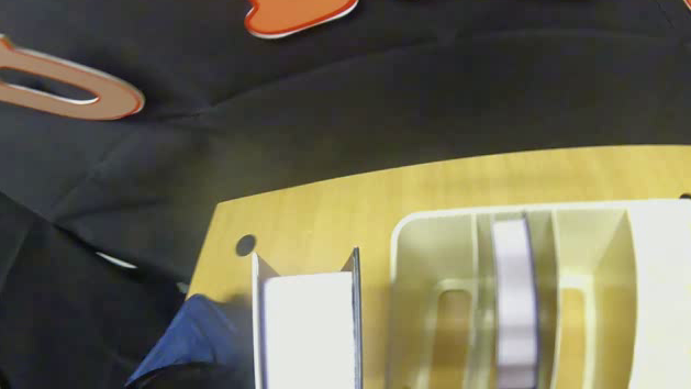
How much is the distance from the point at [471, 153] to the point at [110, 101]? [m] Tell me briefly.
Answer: approx 0.563 m
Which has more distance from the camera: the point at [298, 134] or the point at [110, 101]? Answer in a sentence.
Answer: The point at [298, 134], it's more distant.
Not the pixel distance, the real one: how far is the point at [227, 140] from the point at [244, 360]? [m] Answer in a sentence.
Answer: The distance is about 0.394 m.
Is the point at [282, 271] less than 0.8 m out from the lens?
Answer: yes
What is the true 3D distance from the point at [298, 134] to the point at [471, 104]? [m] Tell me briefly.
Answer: About 0.263 m.
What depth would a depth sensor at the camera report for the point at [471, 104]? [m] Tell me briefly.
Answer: 0.448 m or so.
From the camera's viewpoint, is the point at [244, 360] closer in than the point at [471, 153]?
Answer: yes
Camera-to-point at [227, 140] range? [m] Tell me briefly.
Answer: Looks like 0.556 m.
